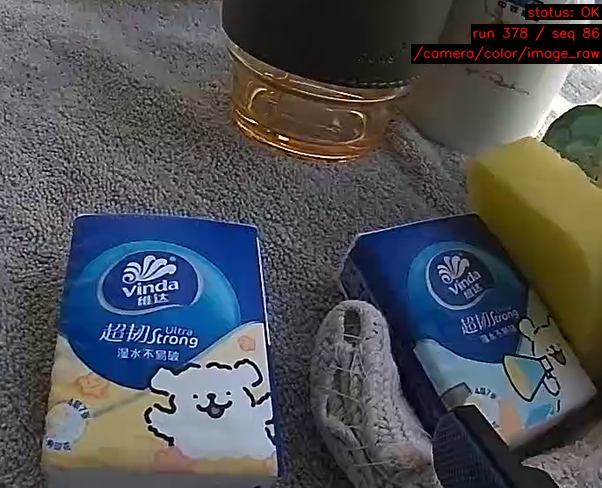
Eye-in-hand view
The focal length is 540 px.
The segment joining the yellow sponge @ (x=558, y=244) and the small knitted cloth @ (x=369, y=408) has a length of 71 mm.
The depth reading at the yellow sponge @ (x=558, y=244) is 143 mm.
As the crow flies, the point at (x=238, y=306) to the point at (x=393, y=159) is 129 mm.
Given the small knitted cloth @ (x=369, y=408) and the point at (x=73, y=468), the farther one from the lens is the small knitted cloth @ (x=369, y=408).
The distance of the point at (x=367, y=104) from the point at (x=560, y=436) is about 134 mm.
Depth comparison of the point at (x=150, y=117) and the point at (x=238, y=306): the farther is the point at (x=150, y=117).
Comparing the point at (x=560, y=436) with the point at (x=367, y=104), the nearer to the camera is the point at (x=560, y=436).
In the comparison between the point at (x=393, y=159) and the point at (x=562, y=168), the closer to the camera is the point at (x=562, y=168).
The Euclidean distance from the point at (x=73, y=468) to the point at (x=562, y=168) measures 156 mm.
